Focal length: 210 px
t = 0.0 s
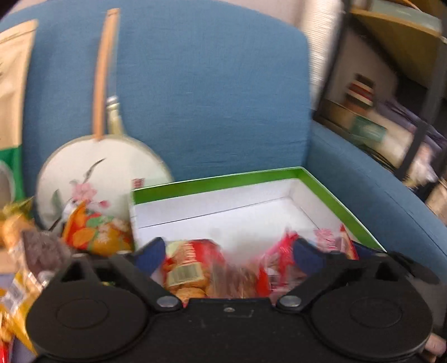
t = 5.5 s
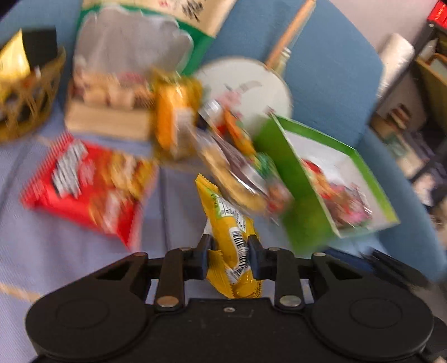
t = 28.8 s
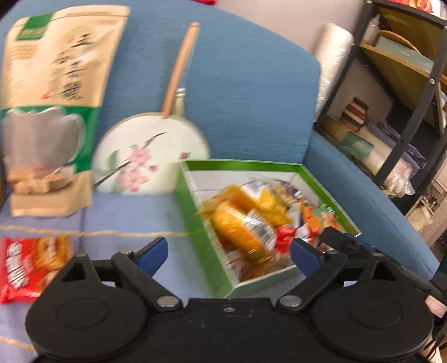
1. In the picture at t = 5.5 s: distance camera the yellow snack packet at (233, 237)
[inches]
5.1
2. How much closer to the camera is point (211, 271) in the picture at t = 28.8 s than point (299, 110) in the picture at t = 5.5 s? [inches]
4.7
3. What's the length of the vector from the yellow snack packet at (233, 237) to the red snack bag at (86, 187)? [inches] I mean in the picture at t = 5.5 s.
4.7
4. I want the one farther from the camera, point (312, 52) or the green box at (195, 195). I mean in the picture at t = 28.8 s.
point (312, 52)
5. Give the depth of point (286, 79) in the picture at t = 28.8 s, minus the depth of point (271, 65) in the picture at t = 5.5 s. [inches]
4.1
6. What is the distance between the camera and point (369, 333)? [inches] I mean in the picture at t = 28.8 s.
1.5
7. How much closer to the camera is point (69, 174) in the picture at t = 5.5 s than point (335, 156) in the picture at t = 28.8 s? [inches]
11.4
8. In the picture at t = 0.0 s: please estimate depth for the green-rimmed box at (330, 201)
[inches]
11.7
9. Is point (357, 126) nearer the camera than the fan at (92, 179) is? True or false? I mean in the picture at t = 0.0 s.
False.
